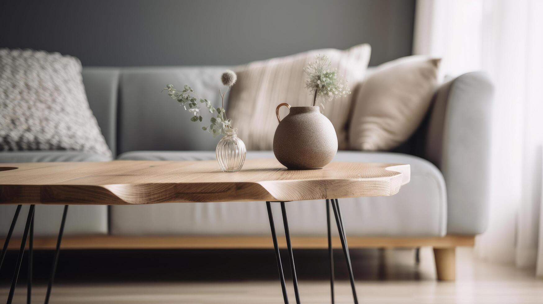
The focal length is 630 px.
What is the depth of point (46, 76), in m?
1.814
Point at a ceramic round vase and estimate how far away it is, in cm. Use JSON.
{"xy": [304, 138], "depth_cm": 104.8}
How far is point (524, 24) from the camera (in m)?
1.680
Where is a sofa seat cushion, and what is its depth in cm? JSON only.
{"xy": [303, 216], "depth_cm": 150.6}
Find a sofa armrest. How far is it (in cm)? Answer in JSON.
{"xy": [463, 148], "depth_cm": 151.7}
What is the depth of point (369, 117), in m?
1.715
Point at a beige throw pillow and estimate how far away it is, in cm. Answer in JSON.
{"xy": [289, 91], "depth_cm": 187.3}
